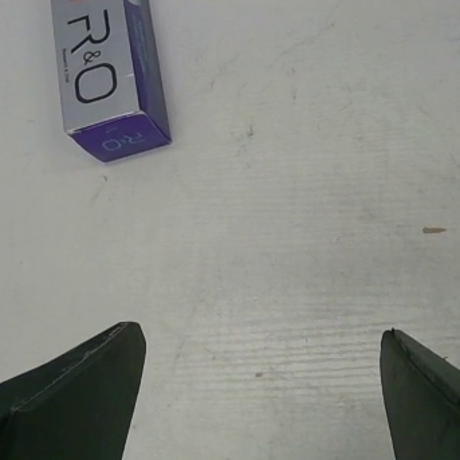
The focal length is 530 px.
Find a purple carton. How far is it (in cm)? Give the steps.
Pixel: (111, 93)
Edges: (57, 60), (154, 45)
Size in pixels = sqrt((154 - 57)^2 + (60 - 45)^2) = 98 px
Actual size ≈ 6.0 cm
Depth = focal length * actual size / size in pixels = 530 * 6.0 / 98 = 32.4 cm
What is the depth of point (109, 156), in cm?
32.5
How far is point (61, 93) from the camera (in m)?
0.304
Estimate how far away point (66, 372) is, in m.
0.105
